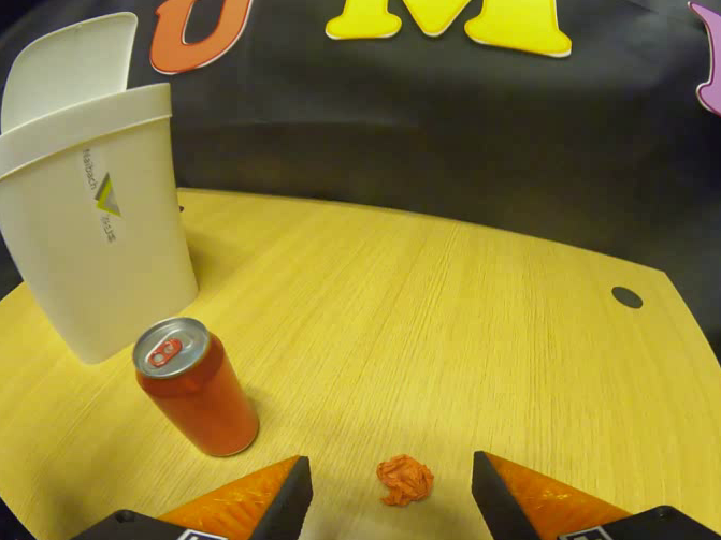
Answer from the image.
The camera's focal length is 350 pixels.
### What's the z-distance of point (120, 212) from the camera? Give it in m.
0.269 m.

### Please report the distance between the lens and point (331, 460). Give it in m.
0.216 m.

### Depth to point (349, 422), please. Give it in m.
0.246 m.

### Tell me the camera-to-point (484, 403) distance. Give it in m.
0.259 m.

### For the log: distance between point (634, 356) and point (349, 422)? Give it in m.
0.330 m.

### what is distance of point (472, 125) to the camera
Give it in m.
0.457 m.

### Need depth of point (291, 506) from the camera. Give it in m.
0.102 m.

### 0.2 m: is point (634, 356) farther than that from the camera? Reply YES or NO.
YES.

